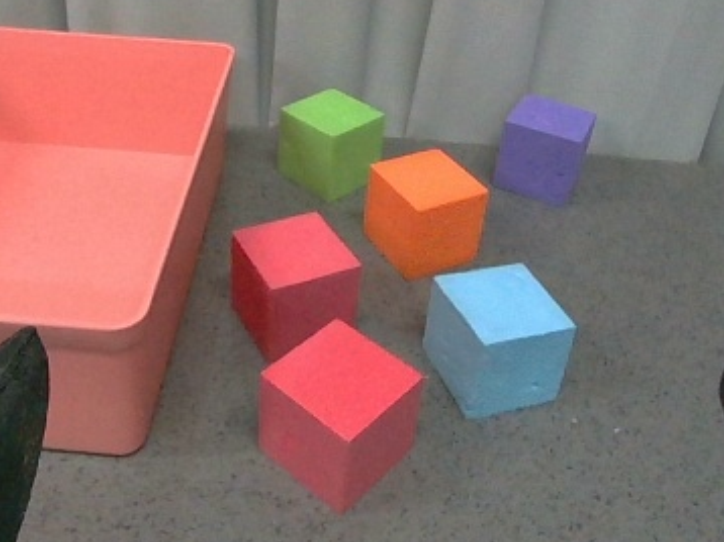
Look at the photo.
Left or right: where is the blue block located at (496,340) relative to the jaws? right
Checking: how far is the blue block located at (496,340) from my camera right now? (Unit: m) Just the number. 0.428
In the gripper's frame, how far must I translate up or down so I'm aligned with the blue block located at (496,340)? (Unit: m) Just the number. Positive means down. 0.206
